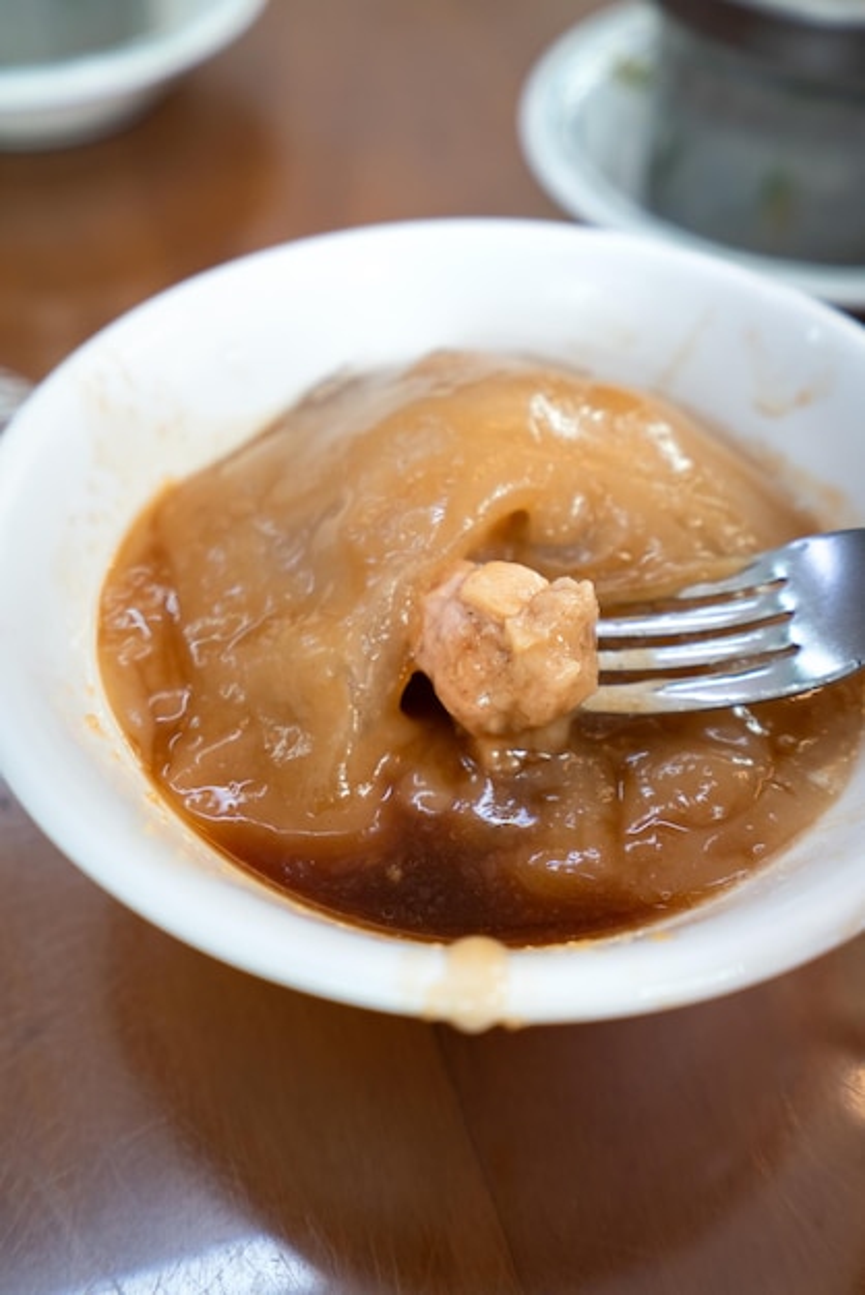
<question>Any idea how wide the glossy gelatinous skin at x=350, y=702 is? Tell me briefly.</question>
<answer>10.0 cm or so.</answer>
<question>Would the pork meat chunk at x=508, y=646 go between two walls 1 cm apart? Write 1 for yes and 0 for no.</question>
<answer>0</answer>
<question>Width across the fork tine at x=696, y=691, please. Tell me briefly.</question>
<answer>Maybe 0.4 cm.</answer>
<question>Give me the direct distance from the glossy gelatinous skin at x=350, y=702 to the fork tine at x=696, y=691. Tell me briefly.</question>
<answer>About 4.5 cm, straight-line.</answer>
<question>distance from camera to the fork tine at x=696, y=691? Tell me briefly.</question>
<answer>24.4 cm from the camera.</answer>
<question>Looking at this photo, what's the depth of the pork meat chunk at x=508, y=646? Tell me briefly.</question>
<answer>I'd estimate 22.9 cm.</answer>
